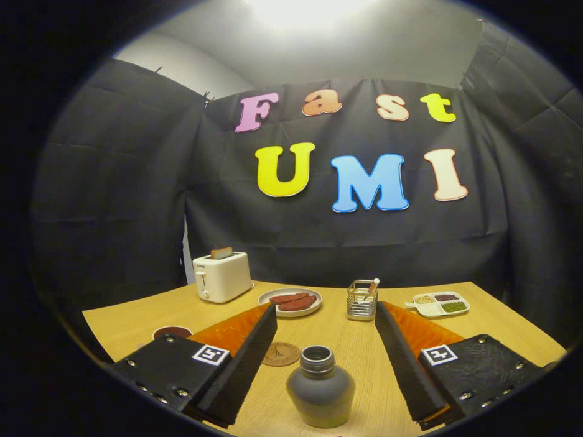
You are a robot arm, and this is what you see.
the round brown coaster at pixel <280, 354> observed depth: 312 millimetres
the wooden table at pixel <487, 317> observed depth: 251 millimetres
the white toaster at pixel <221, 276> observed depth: 621 millimetres
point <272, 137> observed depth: 1035 millimetres
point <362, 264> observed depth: 756 millimetres
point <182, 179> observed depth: 1202 millimetres
